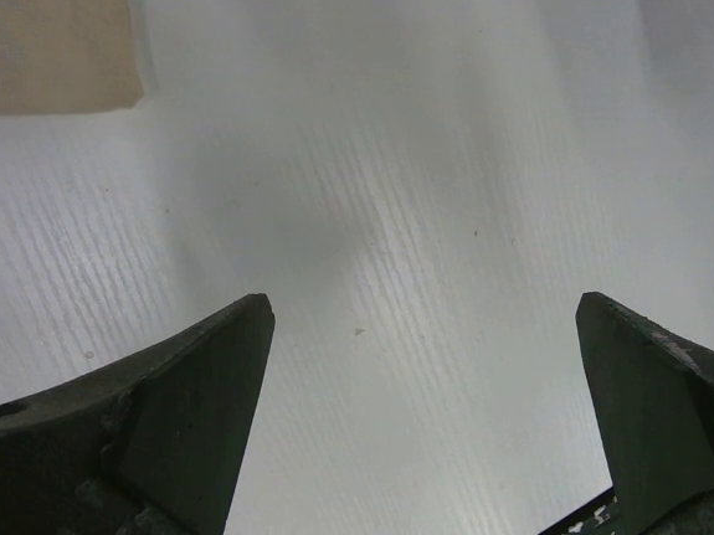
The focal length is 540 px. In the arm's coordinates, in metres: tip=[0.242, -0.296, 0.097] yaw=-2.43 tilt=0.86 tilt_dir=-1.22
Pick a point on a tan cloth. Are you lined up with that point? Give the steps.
Tan cloth: at (9, 26)
Where the gripper would land if lowered vertically: (348, 265)
Gap right in the picture ≈ -0.108 m
Gap up in the picture ≈ 0.083 m
Picture right, in the arm's axes = (cos(yaw), sin(yaw)) = (cos(-2.43), sin(-2.43)) = (-0.757, -0.653)
Picture up, in the arm's axes = (-sin(yaw), cos(yaw)) = (0.653, -0.757)
Move = gap right × picture right + gap up × picture up = -0.108 × (-0.757, -0.653) + 0.083 × (0.653, -0.757) = (0.136, 0.008) m
Target = tip + move = (0.242, -0.296) + (0.136, 0.008) = (0.378, -0.288) m
Distance to move = √(0.136² + 0.008²) = 0.136 m
Lined up (within 0.02 m)? 0.136 ≥ 0.02, so no
